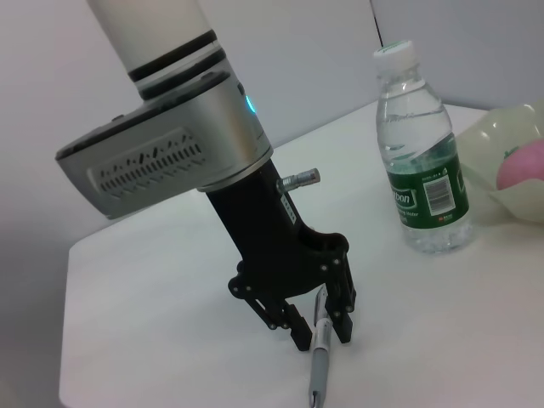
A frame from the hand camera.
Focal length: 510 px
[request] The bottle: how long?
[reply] Judging from the image, the bottle is about 7.0 inches long.
